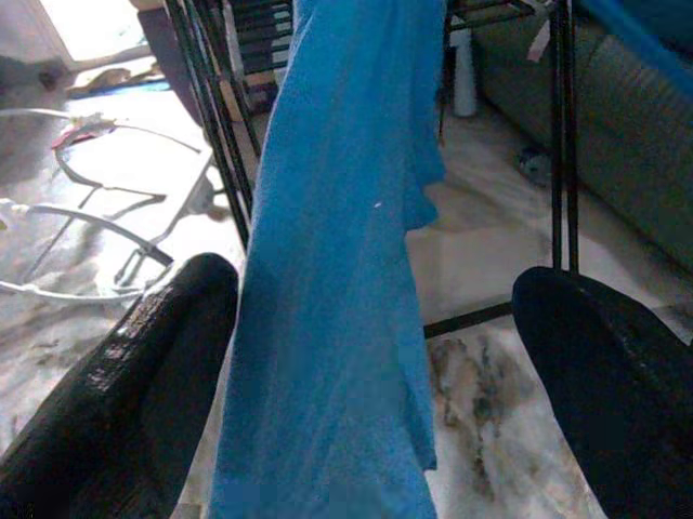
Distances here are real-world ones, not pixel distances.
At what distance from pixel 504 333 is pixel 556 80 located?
0.463 metres

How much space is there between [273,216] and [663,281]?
1046 mm

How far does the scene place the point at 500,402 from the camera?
2.518ft

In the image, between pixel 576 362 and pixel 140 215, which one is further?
pixel 140 215

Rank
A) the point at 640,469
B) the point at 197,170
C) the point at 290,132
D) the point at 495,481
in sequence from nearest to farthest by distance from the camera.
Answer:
the point at 640,469 → the point at 290,132 → the point at 495,481 → the point at 197,170

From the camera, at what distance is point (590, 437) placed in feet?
0.243

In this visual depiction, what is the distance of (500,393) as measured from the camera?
0.779 metres

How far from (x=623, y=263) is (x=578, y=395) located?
103.7 cm

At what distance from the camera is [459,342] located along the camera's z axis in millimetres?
852

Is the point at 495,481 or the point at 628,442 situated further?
the point at 495,481

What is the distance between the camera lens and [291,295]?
0.107 m

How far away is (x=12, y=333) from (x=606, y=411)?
3.927ft

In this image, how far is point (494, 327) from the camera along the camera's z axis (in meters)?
0.864

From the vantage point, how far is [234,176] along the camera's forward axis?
0.732 meters

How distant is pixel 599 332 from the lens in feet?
0.231

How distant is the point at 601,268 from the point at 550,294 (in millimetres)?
1005

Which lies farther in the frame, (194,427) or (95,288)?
(95,288)

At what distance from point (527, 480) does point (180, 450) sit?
0.743 meters

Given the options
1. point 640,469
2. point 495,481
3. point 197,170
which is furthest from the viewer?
point 197,170

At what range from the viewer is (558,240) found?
84.2 centimetres

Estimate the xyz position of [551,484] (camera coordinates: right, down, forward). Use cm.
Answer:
(30.7, 34.4, 66.6)

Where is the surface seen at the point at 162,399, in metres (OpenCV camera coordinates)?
(-0.028, 0.021, 0.064)

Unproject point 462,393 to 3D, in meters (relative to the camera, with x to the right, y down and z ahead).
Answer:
(0.201, 0.239, 0.787)
